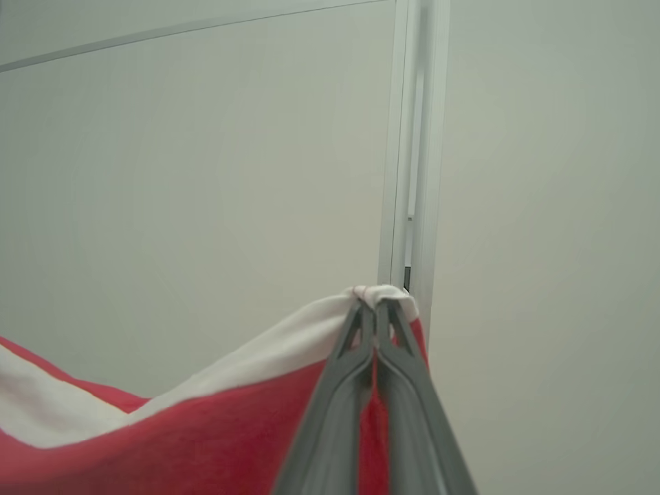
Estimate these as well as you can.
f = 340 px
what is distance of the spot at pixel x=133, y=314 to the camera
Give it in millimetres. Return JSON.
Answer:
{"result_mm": 654}
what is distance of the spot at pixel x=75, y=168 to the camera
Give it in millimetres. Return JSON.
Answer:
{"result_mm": 751}
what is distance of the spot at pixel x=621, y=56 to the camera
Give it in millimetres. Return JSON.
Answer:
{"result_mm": 399}
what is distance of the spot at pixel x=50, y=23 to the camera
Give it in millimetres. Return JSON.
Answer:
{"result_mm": 781}
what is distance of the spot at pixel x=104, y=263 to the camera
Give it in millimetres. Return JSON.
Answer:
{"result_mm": 701}
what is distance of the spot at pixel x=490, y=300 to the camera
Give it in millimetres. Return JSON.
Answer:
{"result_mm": 418}
